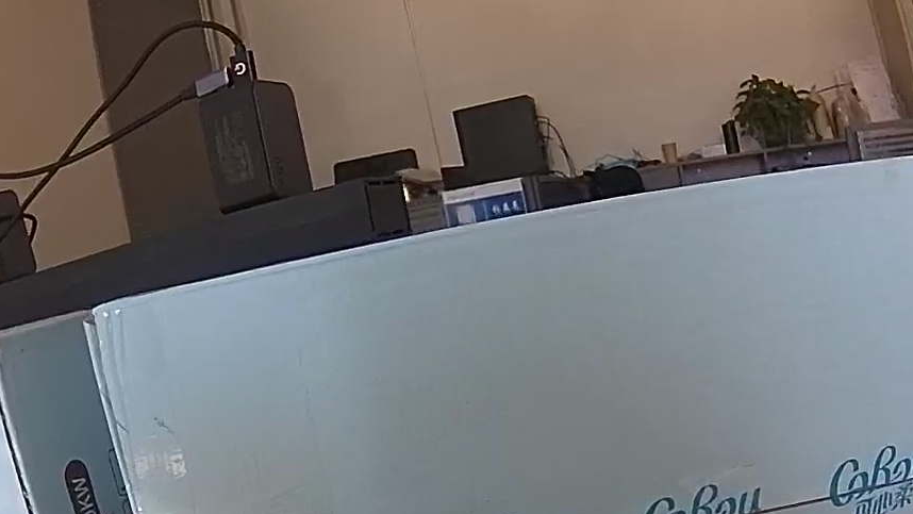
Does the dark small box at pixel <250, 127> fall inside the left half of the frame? Yes
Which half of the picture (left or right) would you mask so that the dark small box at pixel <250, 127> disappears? Left
